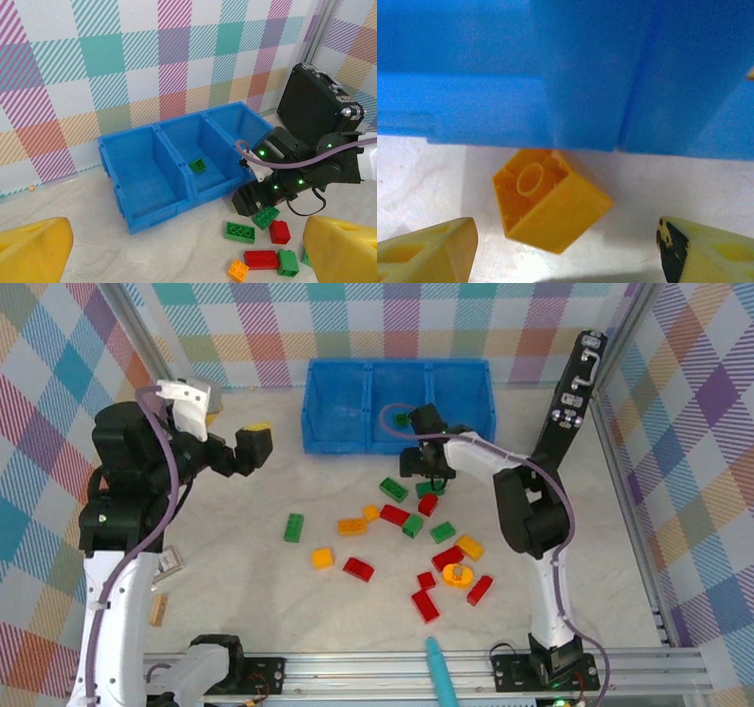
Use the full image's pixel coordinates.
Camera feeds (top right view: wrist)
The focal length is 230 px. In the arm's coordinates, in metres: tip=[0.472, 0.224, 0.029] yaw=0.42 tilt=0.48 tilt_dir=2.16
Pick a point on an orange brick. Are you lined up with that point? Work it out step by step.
Orange brick: pixel (548, 206)
Going straight down, the gripper lands at: (566, 229)
Gap right in the image ≈ -0.003 m
Gap up in the image ≈ 0.015 m
Image right, in the arm's axes = (cos(yaw), sin(yaw)) = (cos(0.42), sin(0.42)) = (0.913, 0.408)
Image up, in the arm's axes = (-sin(yaw), cos(yaw)) = (-0.408, 0.913)
Move = gap right * image right + gap up * image up = -0.003 * (0.913, 0.408) + 0.015 * (-0.408, 0.913) = (-0.009, 0.012) m
Goal = tip + move = (0.472, 0.224) + (-0.009, 0.012) = (0.463, 0.236) m
Distance to move = sqrt((-0.009)^2 + 0.012^2) = 0.015 m
Lined up (within 0.02 m)? 0.015 < 0.02, so yes
